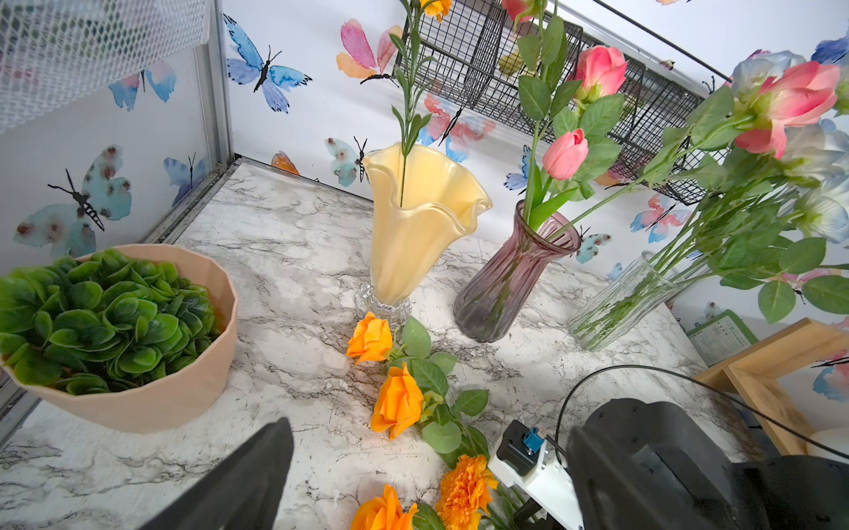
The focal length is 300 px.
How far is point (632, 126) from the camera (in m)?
0.57
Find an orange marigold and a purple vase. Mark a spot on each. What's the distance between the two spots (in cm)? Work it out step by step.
Orange marigold: pixel (467, 482), depth ≈ 29.4 cm
Purple vase: pixel (491, 300), depth ≈ 44.7 cm
Difference across the image ≈ 16.3 cm
Depth difference = 44.7 − 29.4 = 15.3 cm
Straight-line distance = √(difference across the image² + depth difference²) = √(16.3² + 15.3²) = 22.4 cm
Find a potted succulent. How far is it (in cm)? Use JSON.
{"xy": [119, 323], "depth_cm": 22.2}
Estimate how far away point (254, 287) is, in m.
0.42
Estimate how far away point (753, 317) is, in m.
0.71
